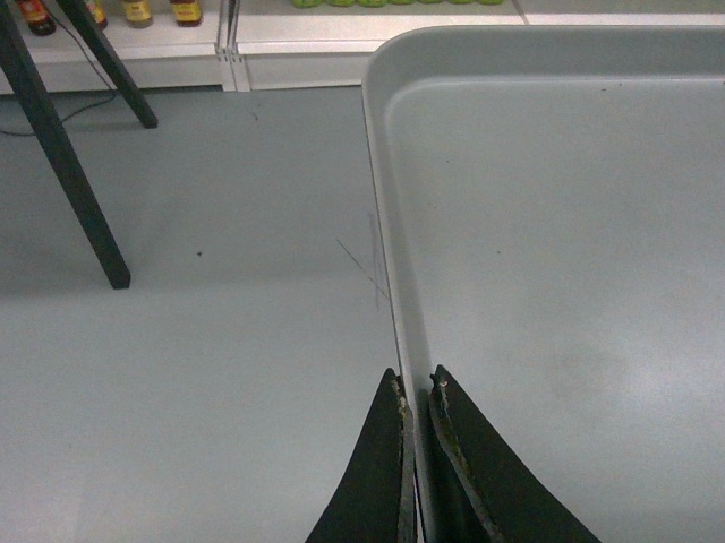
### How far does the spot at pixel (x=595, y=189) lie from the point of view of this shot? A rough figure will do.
14 centimeters

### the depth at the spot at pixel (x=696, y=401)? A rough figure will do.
10 centimeters

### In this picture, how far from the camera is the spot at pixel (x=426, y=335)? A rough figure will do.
11 centimeters

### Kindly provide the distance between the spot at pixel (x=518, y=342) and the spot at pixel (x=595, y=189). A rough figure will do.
6 centimeters

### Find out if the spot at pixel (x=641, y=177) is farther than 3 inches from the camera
yes

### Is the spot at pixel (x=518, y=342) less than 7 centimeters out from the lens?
no

